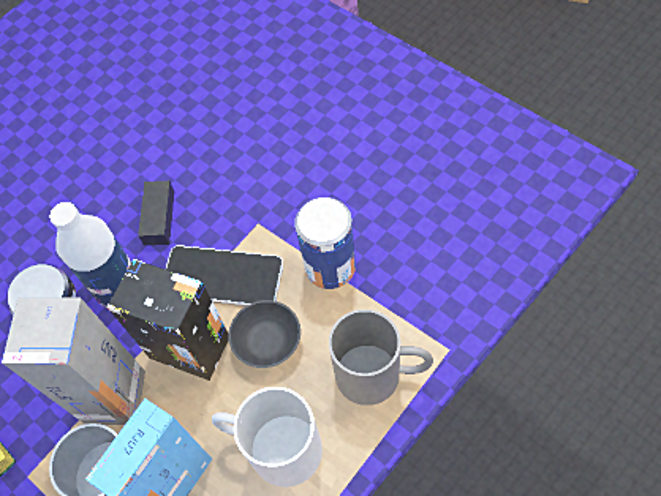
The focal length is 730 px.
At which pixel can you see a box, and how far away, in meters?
(151, 465), 0.694 meters

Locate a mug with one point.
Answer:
(275,435)

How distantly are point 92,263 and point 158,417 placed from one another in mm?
237

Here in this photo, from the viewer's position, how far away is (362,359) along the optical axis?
88.7cm

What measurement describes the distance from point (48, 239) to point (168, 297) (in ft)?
1.094

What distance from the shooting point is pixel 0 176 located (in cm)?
107.2

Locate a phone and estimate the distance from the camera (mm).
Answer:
(230, 274), 953 mm

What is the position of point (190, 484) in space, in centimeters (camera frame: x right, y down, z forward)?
(-15.9, 27.0, 81.5)

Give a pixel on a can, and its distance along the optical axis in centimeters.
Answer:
[326, 242], 83.6 centimeters

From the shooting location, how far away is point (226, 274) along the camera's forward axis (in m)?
0.953

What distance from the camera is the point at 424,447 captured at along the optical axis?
1.581 metres

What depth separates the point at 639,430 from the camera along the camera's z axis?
5.153 feet

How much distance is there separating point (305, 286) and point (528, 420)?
859mm

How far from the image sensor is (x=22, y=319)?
705mm

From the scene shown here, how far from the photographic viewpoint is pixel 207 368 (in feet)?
2.864

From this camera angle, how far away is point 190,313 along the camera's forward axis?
774mm

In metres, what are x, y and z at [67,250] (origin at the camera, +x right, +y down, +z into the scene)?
(-0.303, 0.003, 0.826)
